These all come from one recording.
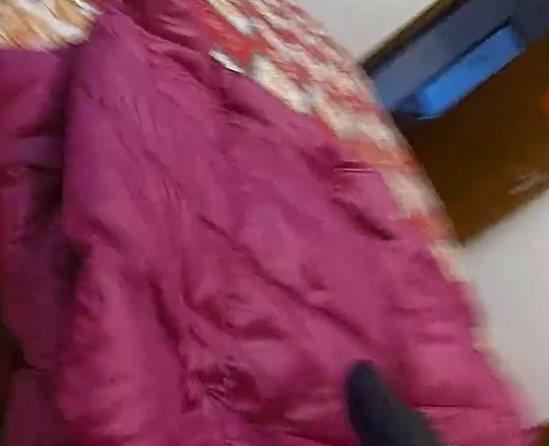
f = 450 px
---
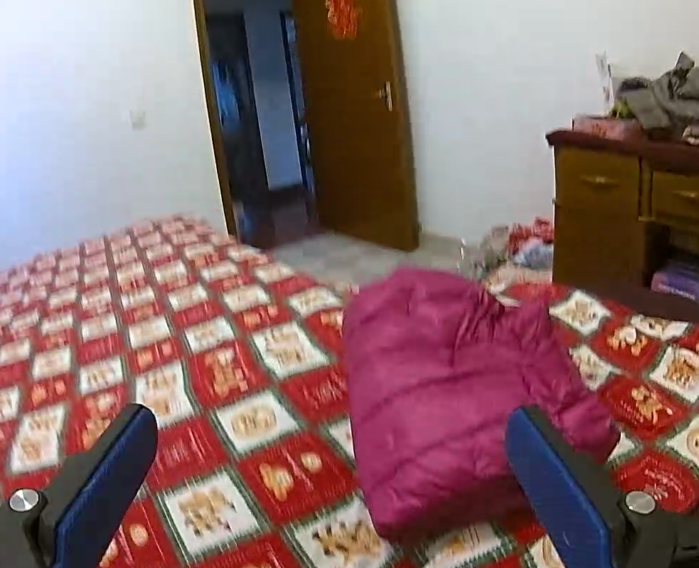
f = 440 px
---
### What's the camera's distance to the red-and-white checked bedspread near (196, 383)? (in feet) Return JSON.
{"result_ft": 1.7}

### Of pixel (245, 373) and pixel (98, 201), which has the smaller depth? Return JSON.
{"result": "pixel (245, 373)"}

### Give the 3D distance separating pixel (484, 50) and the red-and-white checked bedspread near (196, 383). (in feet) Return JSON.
{"result_ft": 5.2}

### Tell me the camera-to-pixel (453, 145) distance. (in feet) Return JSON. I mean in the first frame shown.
{"result_ft": 7.5}

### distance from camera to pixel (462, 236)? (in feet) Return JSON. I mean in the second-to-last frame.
{"result_ft": 6.5}

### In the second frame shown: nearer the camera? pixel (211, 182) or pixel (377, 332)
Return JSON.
{"result": "pixel (377, 332)"}

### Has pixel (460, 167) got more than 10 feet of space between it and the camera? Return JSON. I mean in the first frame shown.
{"result": false}

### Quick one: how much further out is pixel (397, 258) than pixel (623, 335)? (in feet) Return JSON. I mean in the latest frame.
{"result_ft": 6.0}

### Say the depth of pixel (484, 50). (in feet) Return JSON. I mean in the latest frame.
{"result_ft": 4.8}

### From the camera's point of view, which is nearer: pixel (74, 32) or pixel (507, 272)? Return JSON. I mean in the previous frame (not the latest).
{"result": "pixel (74, 32)"}

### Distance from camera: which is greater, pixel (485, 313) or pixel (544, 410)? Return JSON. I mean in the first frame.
{"result": "pixel (485, 313)"}

